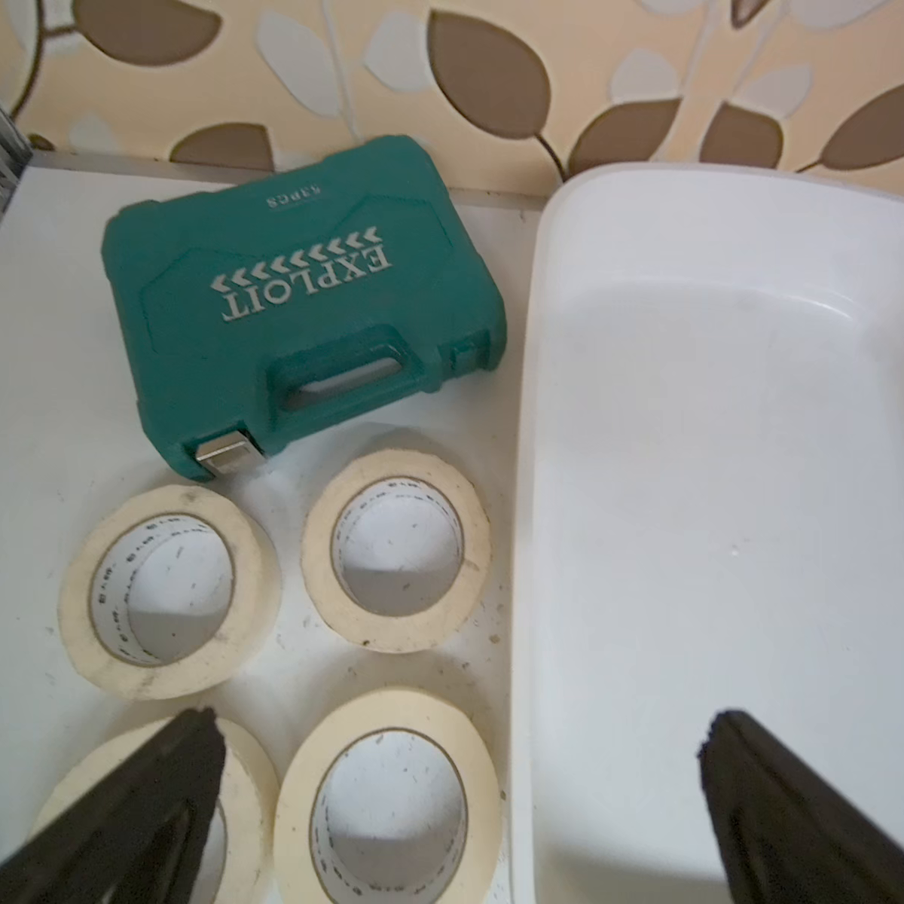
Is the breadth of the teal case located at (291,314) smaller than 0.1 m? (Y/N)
N
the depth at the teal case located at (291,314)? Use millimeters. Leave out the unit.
335
